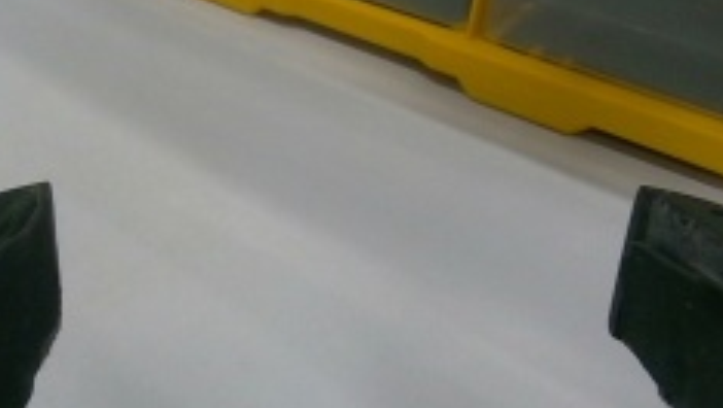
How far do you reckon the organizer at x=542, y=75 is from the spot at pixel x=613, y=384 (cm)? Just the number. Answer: 14.8
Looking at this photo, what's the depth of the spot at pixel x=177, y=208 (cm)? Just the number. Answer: 25.0
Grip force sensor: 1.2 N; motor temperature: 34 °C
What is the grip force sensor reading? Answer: The grip force sensor reads 1.2 N.
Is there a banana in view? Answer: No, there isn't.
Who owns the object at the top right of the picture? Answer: I can't tell from the photo who owns it.
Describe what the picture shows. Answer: A plain whitish surface with part of a yellow-framed object with see-through panels at the top right, and two dark gripper fingers at the left and right edges.
